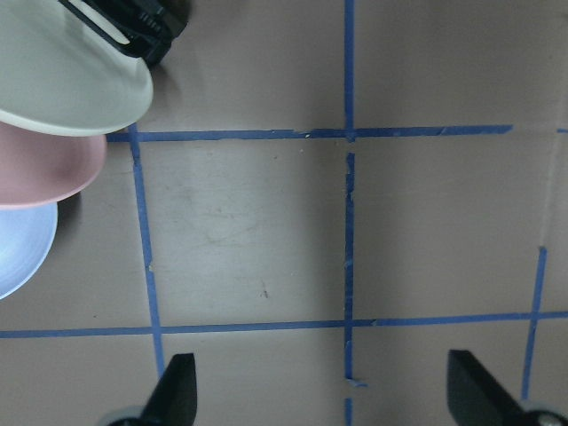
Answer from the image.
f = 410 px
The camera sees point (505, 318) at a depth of 53.1 cm.
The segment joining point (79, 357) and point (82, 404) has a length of 7.1 cm.
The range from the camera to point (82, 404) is 54.3 cm.
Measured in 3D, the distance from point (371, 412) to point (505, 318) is 21.7 cm.
